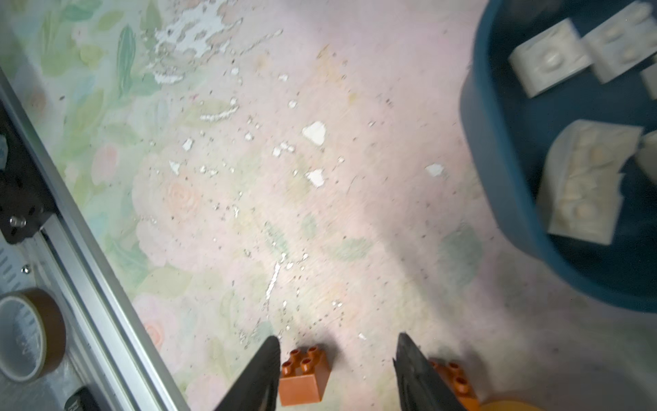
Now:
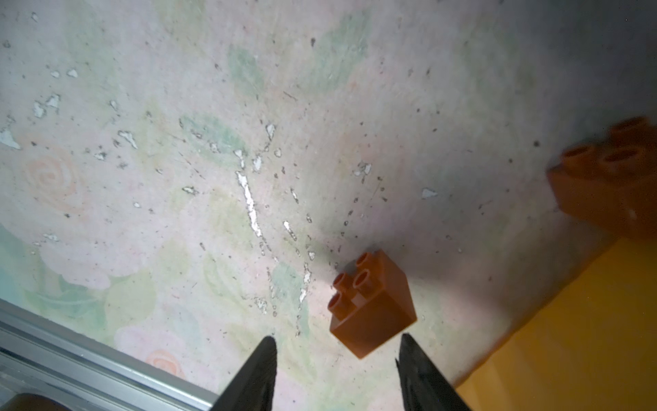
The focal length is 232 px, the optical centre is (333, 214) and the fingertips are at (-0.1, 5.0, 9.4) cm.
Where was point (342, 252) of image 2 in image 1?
[304, 337]
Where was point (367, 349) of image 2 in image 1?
[289, 402]
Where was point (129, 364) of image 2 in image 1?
[130, 318]
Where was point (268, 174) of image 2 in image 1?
[291, 273]
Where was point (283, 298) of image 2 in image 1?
[257, 341]
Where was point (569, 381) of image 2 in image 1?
out of view
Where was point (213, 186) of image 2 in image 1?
[260, 260]
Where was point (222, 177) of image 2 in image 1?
[268, 259]
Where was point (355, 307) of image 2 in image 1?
[295, 374]
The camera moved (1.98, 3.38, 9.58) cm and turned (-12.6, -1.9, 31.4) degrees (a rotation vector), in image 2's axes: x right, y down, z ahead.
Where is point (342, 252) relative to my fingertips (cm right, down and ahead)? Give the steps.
Same point in image 1: (304, 337)
Lens distortion: small, but non-square pixels can throw off triangulation
Depth ≈ 11.9 cm
Right of the camera ≈ 0.4 cm
Down from the camera ≈ 1.8 cm
From the fingertips = (right, down, depth) - fingertips = (0.4, 1.8, 11.9) - (-0.1, 5.0, 9.4) = (0.5, -3.2, 2.5) cm
Would the fingertips close on that exact spot? no
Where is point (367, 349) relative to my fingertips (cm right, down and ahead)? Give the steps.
Same point in image 1: (289, 402)
Lens distortion: small, but non-square pixels can throw off triangulation
Depth ≈ 9.6 cm
Right of the camera ≈ 1.4 cm
Down from the camera ≈ 5.2 cm
From the fingertips = (right, down, depth) - fingertips = (1.4, 5.2, 9.6) - (-0.1, 5.0, 9.4) = (1.5, 0.2, 0.2) cm
Would the fingertips close on that exact spot? yes
